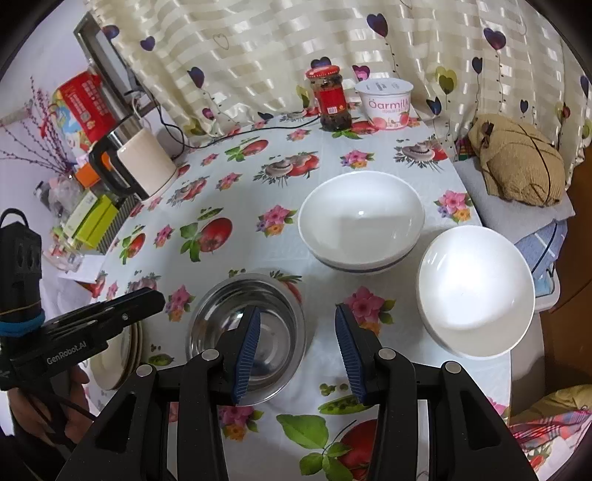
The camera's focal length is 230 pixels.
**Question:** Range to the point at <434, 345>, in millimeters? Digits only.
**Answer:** 166

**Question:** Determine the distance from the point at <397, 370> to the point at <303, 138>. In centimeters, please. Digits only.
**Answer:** 46.3

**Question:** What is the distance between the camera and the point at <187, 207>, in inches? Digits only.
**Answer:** 16.5

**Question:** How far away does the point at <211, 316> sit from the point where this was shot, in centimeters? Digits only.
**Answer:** 23.0

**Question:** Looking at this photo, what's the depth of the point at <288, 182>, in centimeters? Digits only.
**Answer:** 35.6

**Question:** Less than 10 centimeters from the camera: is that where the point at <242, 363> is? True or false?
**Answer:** true

